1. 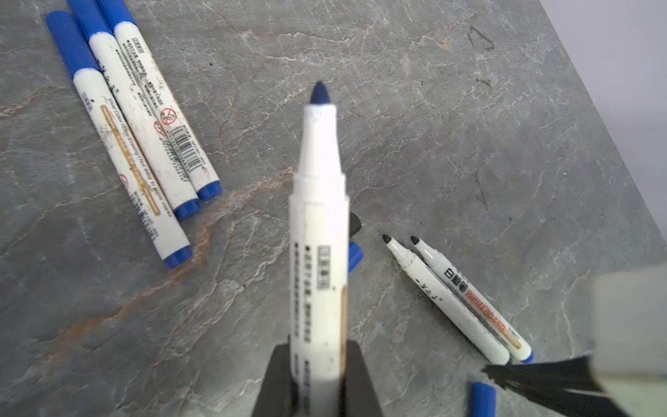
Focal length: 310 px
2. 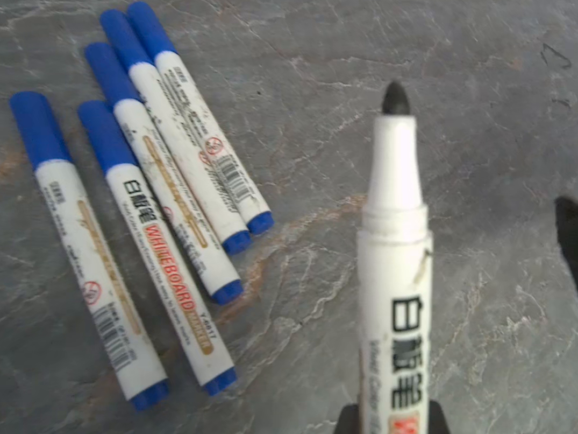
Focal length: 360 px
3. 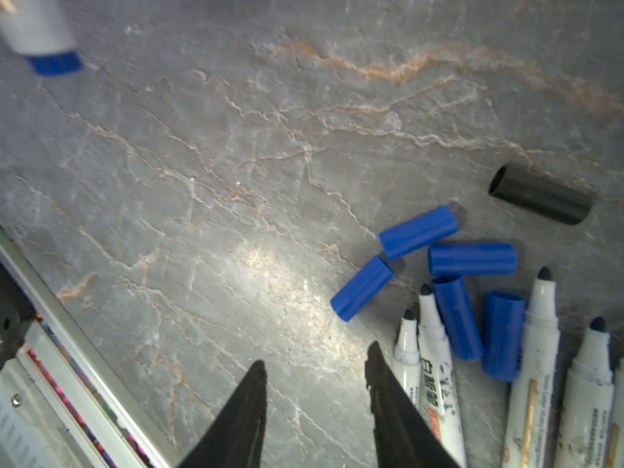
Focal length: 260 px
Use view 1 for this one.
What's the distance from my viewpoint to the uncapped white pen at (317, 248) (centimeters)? 6.0 cm
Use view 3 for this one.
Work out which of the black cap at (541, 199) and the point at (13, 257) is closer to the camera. the black cap at (541, 199)
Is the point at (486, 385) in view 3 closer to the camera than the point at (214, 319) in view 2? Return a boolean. true
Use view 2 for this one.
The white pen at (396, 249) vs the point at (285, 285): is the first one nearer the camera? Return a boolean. true
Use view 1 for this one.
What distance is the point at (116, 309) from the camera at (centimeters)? 14.0 cm
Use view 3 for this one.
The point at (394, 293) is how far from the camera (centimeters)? 13.7 cm
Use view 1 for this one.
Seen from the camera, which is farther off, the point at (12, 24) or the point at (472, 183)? the point at (472, 183)
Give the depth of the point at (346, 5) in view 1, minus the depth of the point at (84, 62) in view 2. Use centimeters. 5.5 cm
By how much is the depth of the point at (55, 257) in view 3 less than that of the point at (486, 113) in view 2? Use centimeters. 6.3 cm
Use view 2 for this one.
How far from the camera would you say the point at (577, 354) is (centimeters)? 20.6 cm
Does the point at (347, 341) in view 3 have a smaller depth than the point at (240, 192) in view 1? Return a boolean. true
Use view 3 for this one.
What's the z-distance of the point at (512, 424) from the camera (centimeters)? 11.7 cm
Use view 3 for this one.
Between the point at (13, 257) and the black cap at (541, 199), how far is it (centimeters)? 36.7 cm
